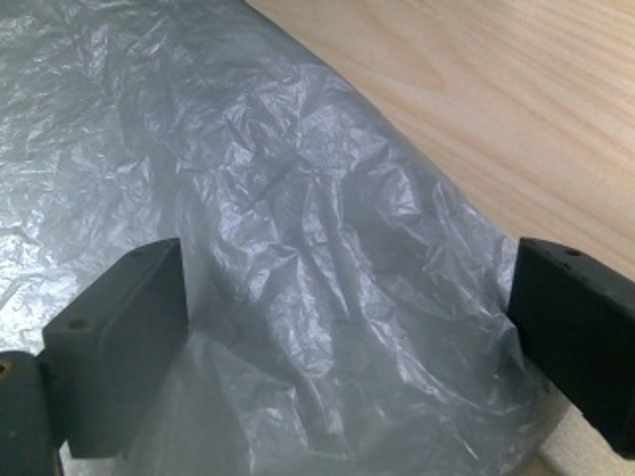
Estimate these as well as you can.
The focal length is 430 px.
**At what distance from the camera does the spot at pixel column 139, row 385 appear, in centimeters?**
7.2

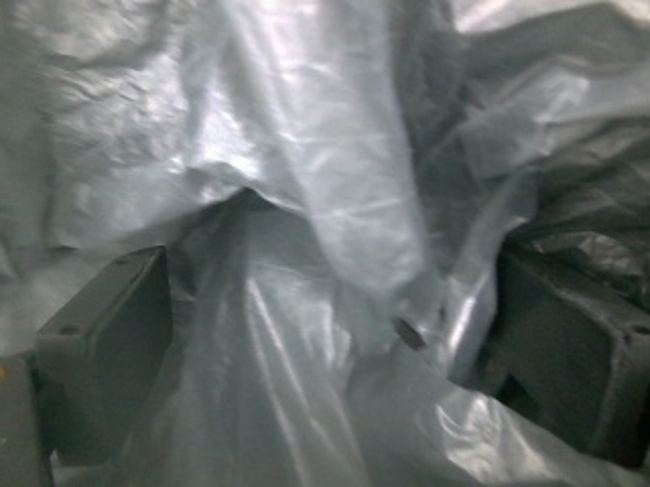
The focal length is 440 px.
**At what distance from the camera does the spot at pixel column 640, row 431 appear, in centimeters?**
7.0

